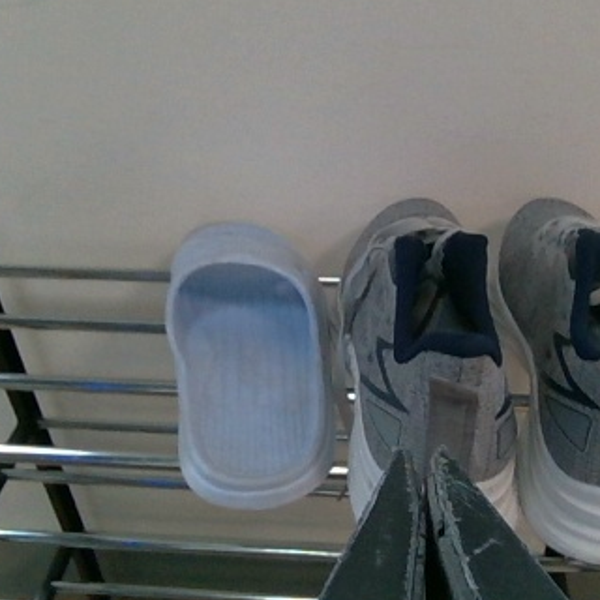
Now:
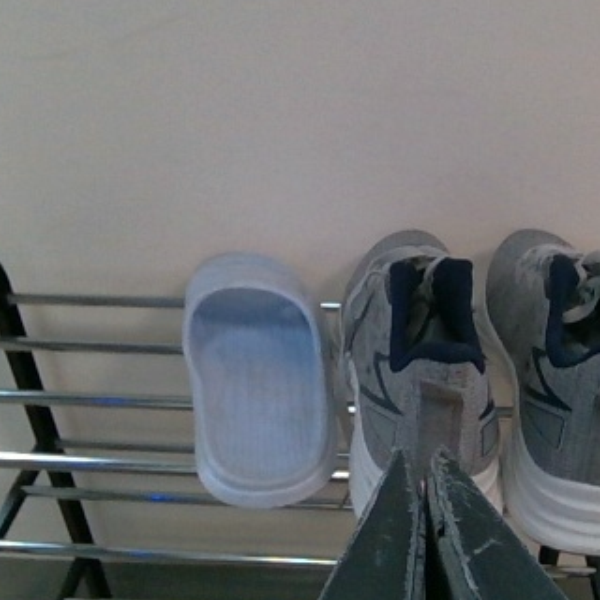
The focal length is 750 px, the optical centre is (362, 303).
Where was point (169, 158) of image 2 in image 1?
[152, 118]
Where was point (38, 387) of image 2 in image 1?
[17, 367]
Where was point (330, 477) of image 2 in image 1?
[328, 473]
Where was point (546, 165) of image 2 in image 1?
[567, 128]
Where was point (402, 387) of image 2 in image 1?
[408, 381]
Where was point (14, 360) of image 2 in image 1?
out of view
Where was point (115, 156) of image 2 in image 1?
[93, 116]
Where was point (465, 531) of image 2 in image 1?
on the gripper
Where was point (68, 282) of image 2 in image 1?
[46, 253]
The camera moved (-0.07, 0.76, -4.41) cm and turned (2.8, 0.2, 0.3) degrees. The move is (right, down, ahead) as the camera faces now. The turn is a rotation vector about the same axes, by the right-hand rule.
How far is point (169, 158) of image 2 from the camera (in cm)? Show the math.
In image 1: (152, 118)
Lens distortion: small
Without the rotation = (152, 118) rotated by (-2.8, -0.2, -0.3) degrees = (151, 157)
Disparity in x = 151 - 169 = -18 px
Pixels from centre = 151 - 362 = -211 px
Depth = (focal length × move right - pixels from centre × move ahead) / disparity = (750 × (-0.07) - (-211) × (-4.41)) / (-18) = (-52.5 - 930.51) / (-18) = -983.01 / (-18) = 54.6 cm
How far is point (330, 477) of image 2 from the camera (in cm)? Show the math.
In image 1: (328, 473)
Lens distortion: small
Without the rotation = (328, 473) rotated by (-2.8, -0.2, -0.3) degrees = (326, 512)
Disparity in y = 512 - 477 = 35 px
Pixels from centre = 512 - 303 = 209 px
Depth = (focal length × move down - pixels from centre × move ahead) / disparity = (750 × 0.76 - 209 × (-4.41)) / 35 = (570 - (-921.69)) / 35 = 1491.69 / 35 = 42.6 cm
